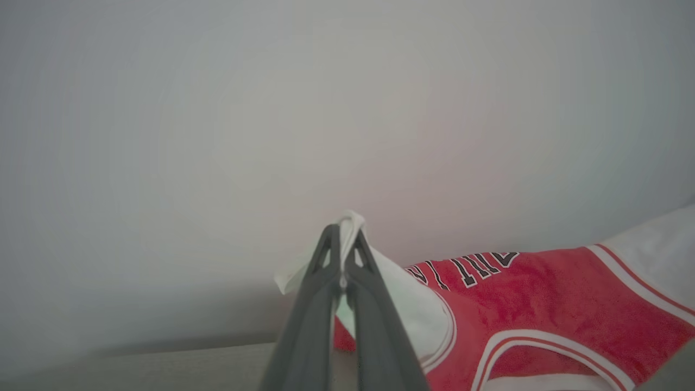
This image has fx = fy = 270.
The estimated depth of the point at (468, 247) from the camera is 348mm.
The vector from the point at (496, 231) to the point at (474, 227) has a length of 32mm.
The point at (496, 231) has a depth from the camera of 340mm.
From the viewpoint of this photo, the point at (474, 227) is 335mm away.
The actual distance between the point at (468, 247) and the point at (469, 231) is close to 27mm.
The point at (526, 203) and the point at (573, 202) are 69mm apart.
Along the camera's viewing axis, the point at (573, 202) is 342mm out.
